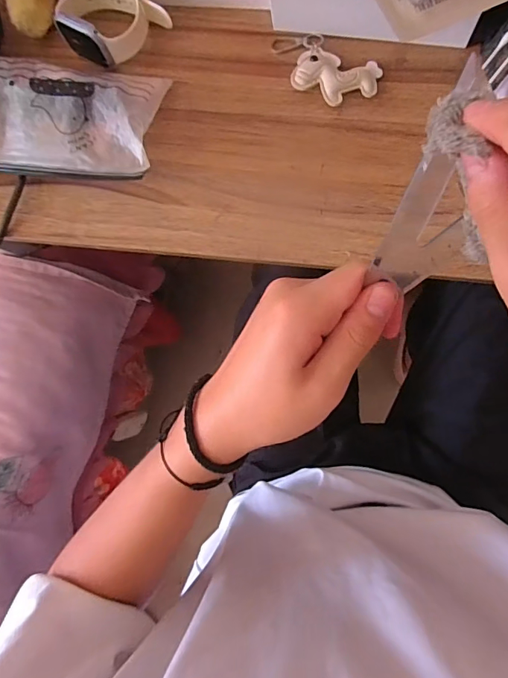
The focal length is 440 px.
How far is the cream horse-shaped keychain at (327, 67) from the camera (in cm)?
36.6
